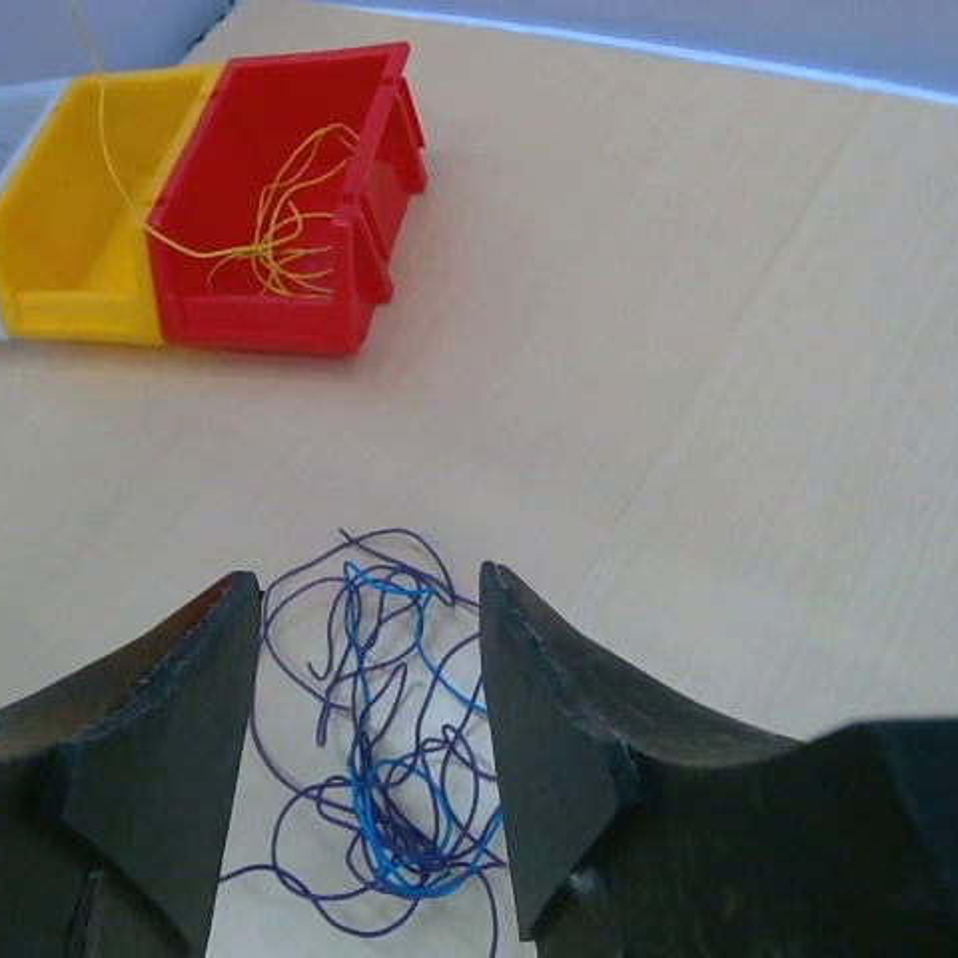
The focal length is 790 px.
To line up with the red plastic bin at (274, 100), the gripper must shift left.
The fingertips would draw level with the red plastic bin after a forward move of 41 cm.
